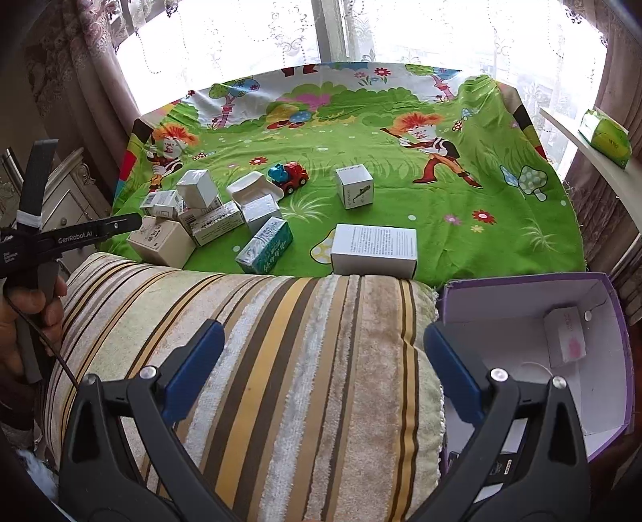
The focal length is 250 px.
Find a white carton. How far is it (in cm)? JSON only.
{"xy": [380, 251], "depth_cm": 23.0}
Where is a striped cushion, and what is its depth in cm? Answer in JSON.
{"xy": [317, 414], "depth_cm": 10.4}
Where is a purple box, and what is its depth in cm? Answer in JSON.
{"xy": [500, 314], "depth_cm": 27.8}
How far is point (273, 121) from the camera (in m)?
0.569
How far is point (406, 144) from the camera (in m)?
0.431
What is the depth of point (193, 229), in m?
0.306
